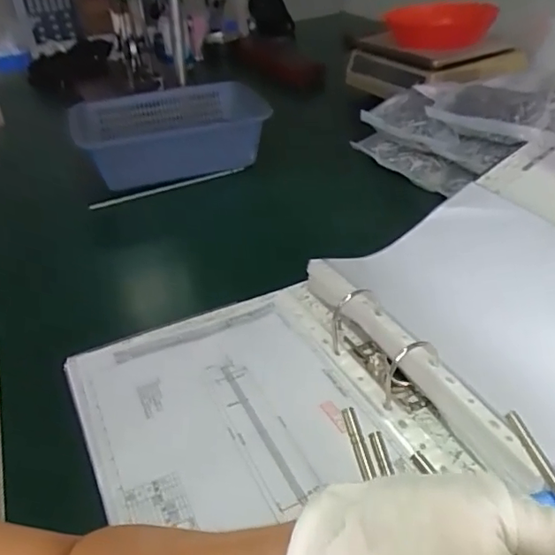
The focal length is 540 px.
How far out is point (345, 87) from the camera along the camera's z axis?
110.7cm

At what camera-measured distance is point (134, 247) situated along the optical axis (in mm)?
835

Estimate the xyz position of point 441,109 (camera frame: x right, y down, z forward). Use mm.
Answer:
(225, -231, 745)

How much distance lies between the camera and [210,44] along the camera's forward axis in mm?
1295

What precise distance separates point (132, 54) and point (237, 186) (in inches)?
15.54

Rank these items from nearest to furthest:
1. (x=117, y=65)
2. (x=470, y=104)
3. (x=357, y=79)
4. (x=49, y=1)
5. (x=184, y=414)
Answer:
(x=184, y=414) → (x=470, y=104) → (x=357, y=79) → (x=117, y=65) → (x=49, y=1)

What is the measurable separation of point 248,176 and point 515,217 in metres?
0.41

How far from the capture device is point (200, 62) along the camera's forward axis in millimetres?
1255

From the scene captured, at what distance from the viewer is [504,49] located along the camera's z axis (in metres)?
0.95

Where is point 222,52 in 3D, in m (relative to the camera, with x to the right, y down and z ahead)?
(-0.129, -0.525, 1.267)

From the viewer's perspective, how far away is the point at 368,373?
1.555 ft

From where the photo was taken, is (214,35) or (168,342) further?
(214,35)

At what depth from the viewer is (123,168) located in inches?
30.64

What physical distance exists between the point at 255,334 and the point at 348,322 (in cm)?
9.2

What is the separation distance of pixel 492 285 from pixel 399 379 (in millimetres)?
158

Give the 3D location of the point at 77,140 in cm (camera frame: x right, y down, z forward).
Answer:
(-27.9, -19.0, 75.7)

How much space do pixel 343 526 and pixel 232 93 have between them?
0.81 metres

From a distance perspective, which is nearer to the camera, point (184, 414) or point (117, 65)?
point (184, 414)

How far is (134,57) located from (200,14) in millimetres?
338

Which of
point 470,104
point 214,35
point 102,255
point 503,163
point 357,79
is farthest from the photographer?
point 214,35

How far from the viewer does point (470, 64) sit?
93.0 centimetres

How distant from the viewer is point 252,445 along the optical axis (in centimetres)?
42.7
